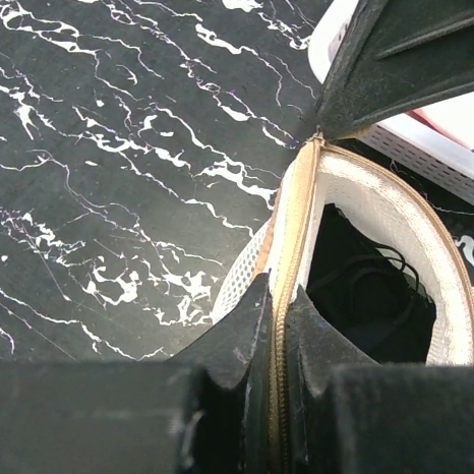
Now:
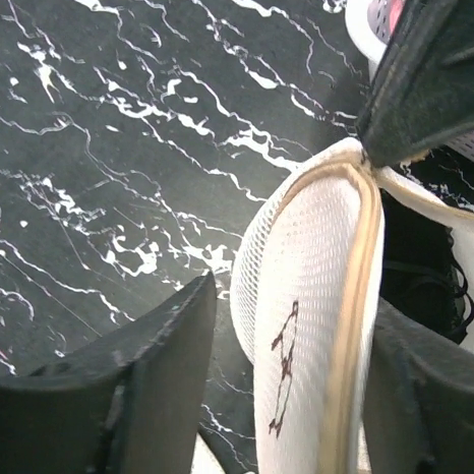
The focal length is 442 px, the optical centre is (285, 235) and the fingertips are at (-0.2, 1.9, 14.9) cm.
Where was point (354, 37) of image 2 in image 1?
[316, 73]
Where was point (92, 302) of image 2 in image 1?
[73, 333]
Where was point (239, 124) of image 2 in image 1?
[214, 156]
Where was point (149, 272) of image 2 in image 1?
[129, 300]
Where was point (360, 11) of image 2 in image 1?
[322, 50]
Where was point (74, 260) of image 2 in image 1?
[55, 292]
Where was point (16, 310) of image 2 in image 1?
out of view
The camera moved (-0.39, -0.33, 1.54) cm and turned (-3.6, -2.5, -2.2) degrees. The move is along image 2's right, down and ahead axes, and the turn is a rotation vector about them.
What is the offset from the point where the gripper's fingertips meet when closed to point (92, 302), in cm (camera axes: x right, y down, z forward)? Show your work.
In image 1: (73, 333)
Lens distortion: small
Corrected for the turn = (73, 333) rotated by (3.6, 2.5, 2.2) degrees = (95, 295)
Parallax in y = 295 - 302 = -7 px, too small to triangulate
Depth ≈ 33.0 cm
Right of the camera = (x - centre x) × depth / focal length = (92 - 285) × 33.0 / 442 = -14.4 cm
Down from the camera = (y - centre y) × depth / focal length = (302 - 235) × 33.0 / 442 = 5.0 cm
From the fingertips = (right, down, depth) - fingertips = (-14.4, 5.0, 33.0) - (-0.2, 1.9, 14.9) = (-14.2, 3.1, 18.1) cm
Between the fingers? no
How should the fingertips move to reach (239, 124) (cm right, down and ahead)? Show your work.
In image 1: (214, 156)
Lens distortion: small
Corrected for the turn = (214, 156) rotated by (3.6, 2.5, 2.2) degrees = (236, 125)
Parallax in x = 236 - 239 = -3 px, too small to triangulate
Depth ≈ 36.9 cm
Right of the camera = (x - centre x) × depth / focal length = (239 - 285) × 36.9 / 442 = -3.8 cm
Down from the camera = (y - centre y) × depth / focal length = (124 - 235) × 36.9 / 442 = -9.3 cm
From the fingertips = (right, down, depth) - fingertips = (-3.8, -9.3, 36.9) - (-0.2, 1.9, 14.9) = (-3.6, -11.2, 22.0) cm
Between the fingers? no
